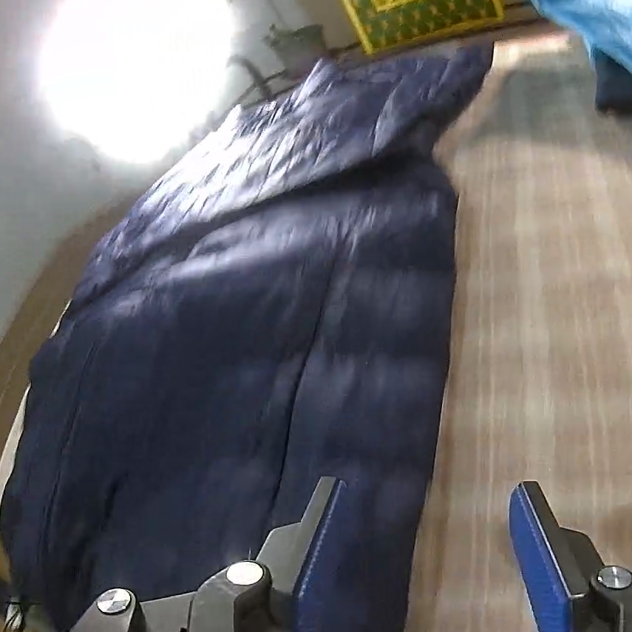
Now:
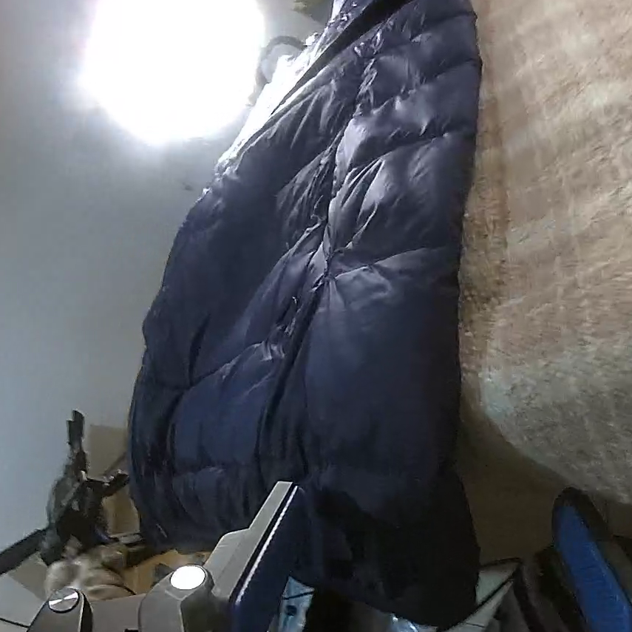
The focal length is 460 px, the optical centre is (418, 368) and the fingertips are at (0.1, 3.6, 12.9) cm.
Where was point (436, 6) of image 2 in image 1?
[421, 248]
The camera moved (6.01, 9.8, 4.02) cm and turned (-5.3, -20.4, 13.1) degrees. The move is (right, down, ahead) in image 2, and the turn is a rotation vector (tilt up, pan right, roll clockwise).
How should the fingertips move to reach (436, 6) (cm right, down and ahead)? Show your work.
Match in image 1: (421, 248)
Lens distortion: too large to triangulate
Depth by eye ~ 18.4 cm
Right of the camera ~ 0.9 cm
Down from the camera ~ -18.9 cm
Offset = (right, down, depth) - fingertips = (0.9, -18.9, 18.4) - (0.1, 3.6, 12.9) = (0.8, -22.5, 5.5) cm
Between the fingers? no
